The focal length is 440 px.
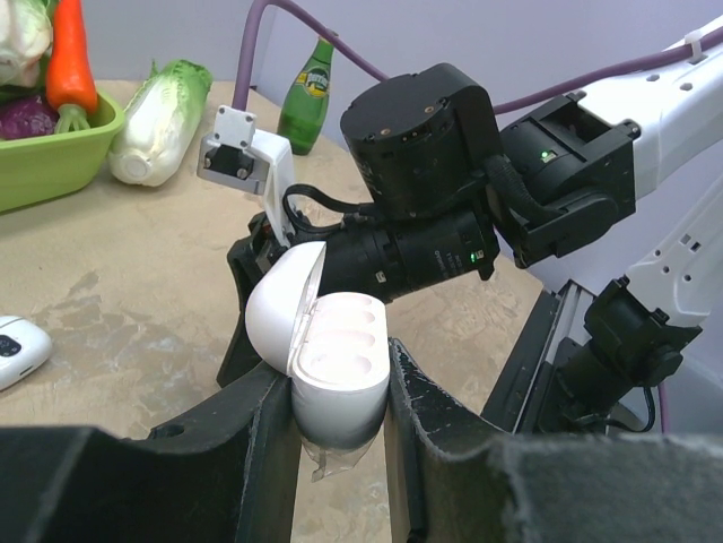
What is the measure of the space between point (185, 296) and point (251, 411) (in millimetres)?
344

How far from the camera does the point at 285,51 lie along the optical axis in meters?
0.88

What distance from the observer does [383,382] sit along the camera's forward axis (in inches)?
4.08

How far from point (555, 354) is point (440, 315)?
16.0cm

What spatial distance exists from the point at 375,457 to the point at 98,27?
0.68 m

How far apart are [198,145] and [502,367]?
497mm

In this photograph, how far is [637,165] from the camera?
0.797 ft

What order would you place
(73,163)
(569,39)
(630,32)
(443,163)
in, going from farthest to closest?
1. (569,39)
2. (630,32)
3. (73,163)
4. (443,163)

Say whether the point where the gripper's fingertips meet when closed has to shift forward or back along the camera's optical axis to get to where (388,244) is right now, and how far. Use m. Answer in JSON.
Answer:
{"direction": "forward", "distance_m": 0.107}

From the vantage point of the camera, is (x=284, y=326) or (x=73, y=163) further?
(x=73, y=163)

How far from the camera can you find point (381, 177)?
221 millimetres

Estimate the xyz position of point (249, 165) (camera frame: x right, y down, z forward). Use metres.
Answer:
(-0.065, -0.059, 0.238)

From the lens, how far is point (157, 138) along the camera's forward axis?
464 millimetres

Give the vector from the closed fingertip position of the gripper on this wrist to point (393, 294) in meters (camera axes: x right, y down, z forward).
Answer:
(0.023, -0.012, 0.121)

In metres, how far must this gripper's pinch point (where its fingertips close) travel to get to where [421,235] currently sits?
0.12

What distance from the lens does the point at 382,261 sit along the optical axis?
0.840ft

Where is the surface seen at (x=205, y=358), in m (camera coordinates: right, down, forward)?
(-0.132, 0.067, 0.354)

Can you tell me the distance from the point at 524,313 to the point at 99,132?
1.789 feet

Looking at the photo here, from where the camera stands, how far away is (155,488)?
0.04 meters

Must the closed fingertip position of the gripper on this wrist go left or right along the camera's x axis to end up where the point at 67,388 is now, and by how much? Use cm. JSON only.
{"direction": "left", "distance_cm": 19.4}

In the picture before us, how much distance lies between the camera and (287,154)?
25.1 cm

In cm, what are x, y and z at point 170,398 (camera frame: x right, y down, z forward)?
(-14.3, 8.9, 31.5)

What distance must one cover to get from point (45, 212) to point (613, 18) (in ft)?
2.37

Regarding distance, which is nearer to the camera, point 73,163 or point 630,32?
point 73,163

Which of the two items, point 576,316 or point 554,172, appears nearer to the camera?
point 554,172

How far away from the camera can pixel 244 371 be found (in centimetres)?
30.3

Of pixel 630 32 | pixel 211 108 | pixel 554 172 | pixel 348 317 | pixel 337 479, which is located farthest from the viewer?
pixel 211 108
